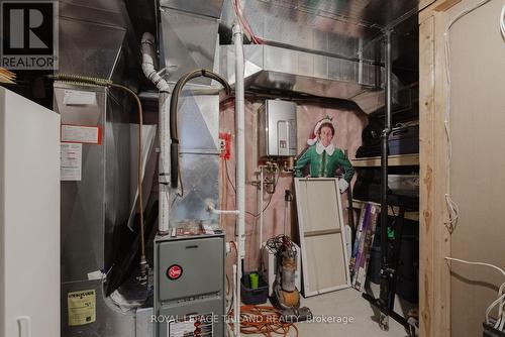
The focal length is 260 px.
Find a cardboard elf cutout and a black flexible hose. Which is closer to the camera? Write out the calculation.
Cardboard elf cutout: pixel (324, 155), depth: about 263.0 cm
Black flexible hose: pixel (175, 113), depth: about 151.6 cm
Depths: 151.6 < 263.0
Closer to the camera: black flexible hose
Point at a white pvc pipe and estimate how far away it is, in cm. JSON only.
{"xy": [163, 129], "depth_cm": 160.9}
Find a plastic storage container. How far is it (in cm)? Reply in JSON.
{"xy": [254, 293], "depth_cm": 210.5}
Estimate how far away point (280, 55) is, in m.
2.00
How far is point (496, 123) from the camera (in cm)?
141.0
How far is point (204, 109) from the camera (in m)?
1.73
